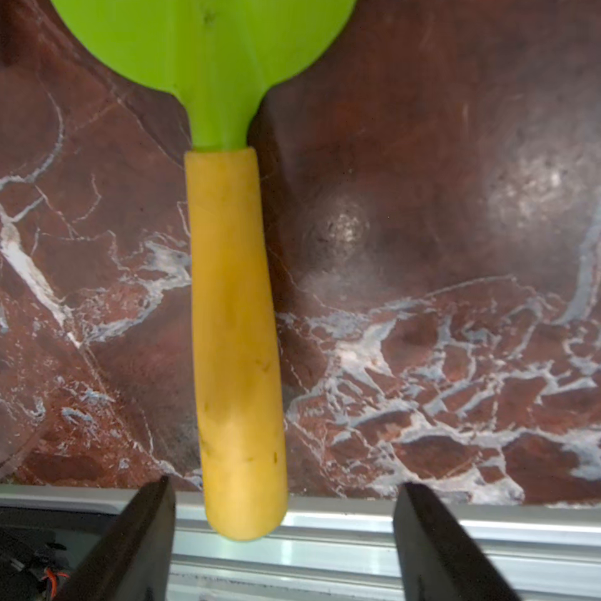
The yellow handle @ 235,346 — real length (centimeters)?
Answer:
9.9
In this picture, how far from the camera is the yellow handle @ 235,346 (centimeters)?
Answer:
10.5
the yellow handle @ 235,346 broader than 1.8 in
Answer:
nope
